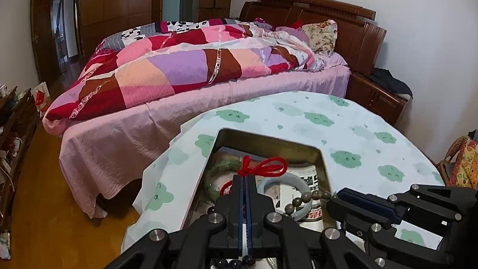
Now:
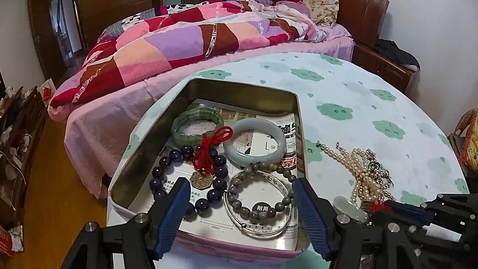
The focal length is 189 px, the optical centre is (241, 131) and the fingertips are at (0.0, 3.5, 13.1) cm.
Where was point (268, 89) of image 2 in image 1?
[292, 143]
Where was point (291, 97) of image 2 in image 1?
[314, 151]
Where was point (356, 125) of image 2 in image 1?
[364, 171]
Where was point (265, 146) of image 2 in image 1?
[292, 198]
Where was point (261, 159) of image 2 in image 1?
[294, 214]
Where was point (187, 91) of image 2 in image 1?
[216, 141]
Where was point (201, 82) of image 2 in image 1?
[229, 131]
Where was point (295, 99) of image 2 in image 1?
[320, 154]
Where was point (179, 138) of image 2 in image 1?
[214, 193]
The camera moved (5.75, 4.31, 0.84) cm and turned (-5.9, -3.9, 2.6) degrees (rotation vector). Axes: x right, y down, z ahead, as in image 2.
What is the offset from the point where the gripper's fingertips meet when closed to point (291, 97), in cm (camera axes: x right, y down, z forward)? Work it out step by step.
In image 1: (314, 151)
Lens distortion: too large to triangulate
Estimated depth: about 24.5 cm
Right of the camera: about 6.8 cm
Down from the camera: about -4.6 cm
Offset = (right, down, depth) - fingertips = (6.8, -4.6, 24.5) - (0.0, 3.5, 13.1) = (6.8, -8.1, 11.4) cm
Is that point where the fingertips would close? no
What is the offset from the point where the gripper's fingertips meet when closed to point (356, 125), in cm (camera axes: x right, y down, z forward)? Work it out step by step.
In image 1: (364, 171)
Lens distortion: too large to triangulate
Estimated depth: about 26.1 cm
Right of the camera: about 18.5 cm
Down from the camera: about -1.0 cm
Offset = (right, down, depth) - fingertips = (18.5, -1.0, 26.1) - (0.0, 3.5, 13.1) = (18.5, -4.5, 13.0) cm
Is that point where the fingertips would close? no
